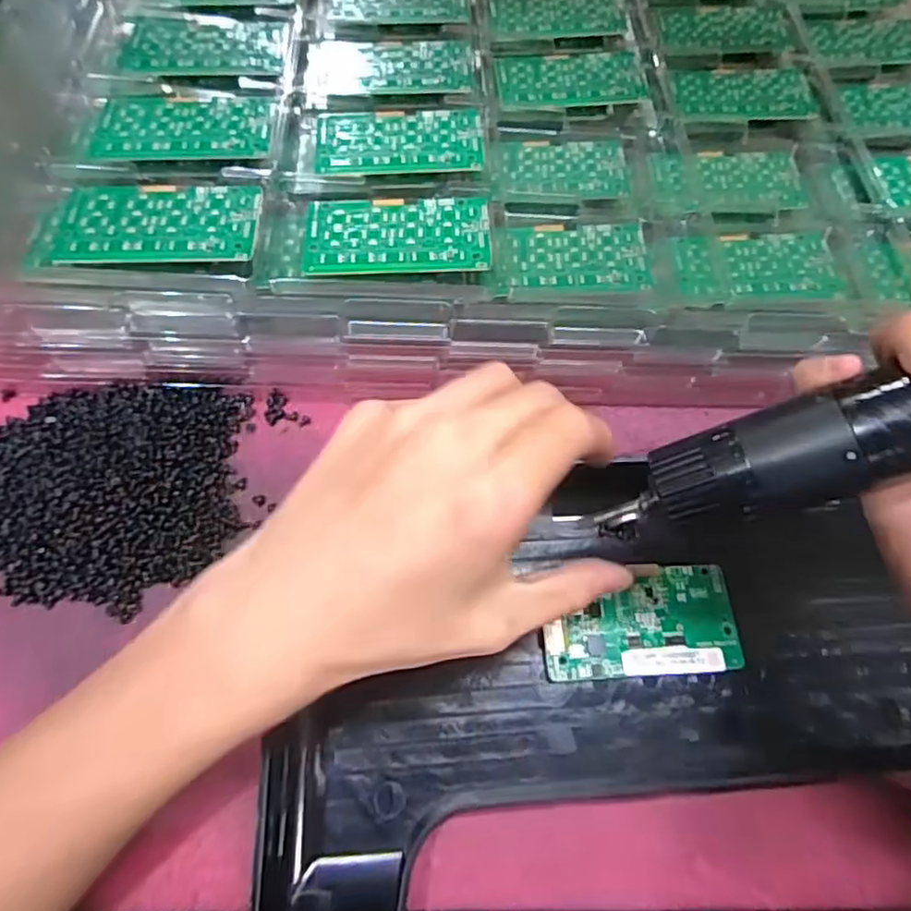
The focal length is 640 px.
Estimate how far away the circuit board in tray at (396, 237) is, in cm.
33.2
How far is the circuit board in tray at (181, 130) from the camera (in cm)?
35.3
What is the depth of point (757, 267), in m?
0.365
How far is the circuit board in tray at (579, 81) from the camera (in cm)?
41.2
